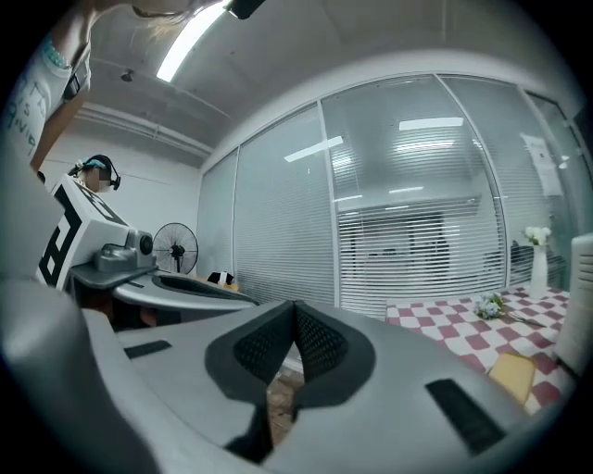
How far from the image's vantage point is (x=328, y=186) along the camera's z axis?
2.932 feet

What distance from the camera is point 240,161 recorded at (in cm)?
146.4

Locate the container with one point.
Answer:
(513, 375)

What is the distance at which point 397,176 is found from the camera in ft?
2.190

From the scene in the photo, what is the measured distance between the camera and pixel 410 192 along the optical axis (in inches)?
24.80

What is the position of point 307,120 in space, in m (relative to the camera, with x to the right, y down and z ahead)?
(0.084, -1.004, 1.026)

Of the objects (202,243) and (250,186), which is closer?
(250,186)

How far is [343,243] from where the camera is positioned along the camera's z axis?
0.823 metres

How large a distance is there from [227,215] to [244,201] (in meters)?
0.320

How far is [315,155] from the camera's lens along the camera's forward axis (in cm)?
96.3

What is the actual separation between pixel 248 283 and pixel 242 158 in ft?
4.527

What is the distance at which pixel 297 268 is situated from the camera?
97.1cm

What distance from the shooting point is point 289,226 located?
1033 millimetres

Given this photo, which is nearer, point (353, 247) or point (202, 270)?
point (353, 247)

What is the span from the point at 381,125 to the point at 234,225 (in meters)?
1.537

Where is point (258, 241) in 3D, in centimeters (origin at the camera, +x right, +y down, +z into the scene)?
(-33.6, 5.5, 118.9)

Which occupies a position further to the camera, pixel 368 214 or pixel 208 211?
pixel 208 211

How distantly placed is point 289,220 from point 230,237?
0.786 meters
